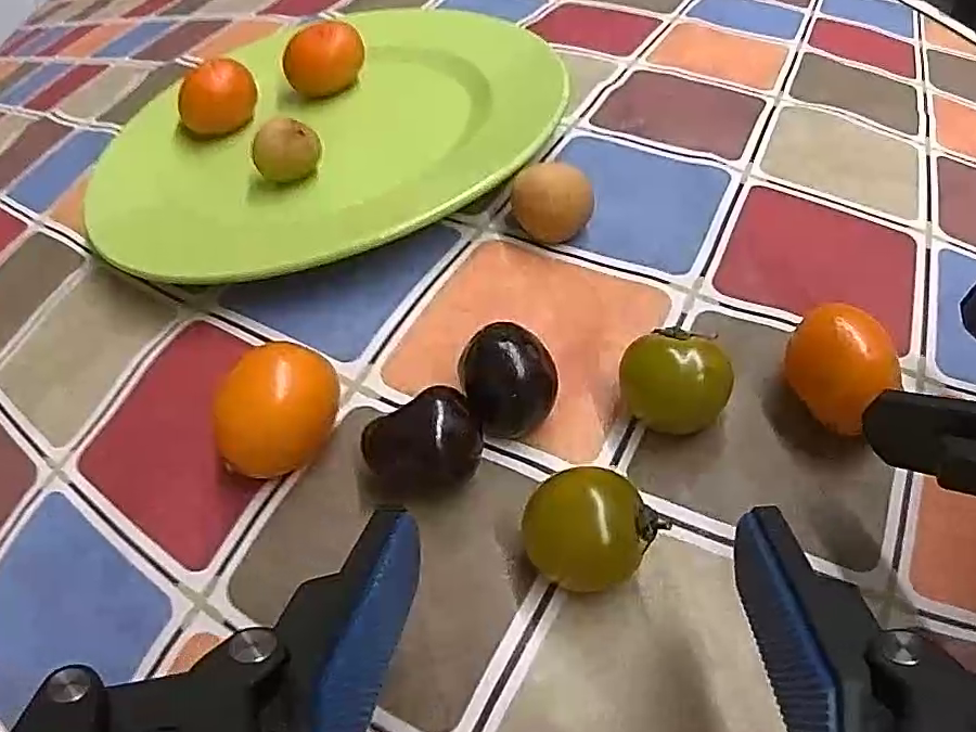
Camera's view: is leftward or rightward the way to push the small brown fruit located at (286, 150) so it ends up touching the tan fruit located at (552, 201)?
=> rightward
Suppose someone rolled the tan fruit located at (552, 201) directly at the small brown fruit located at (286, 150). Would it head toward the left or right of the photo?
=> left
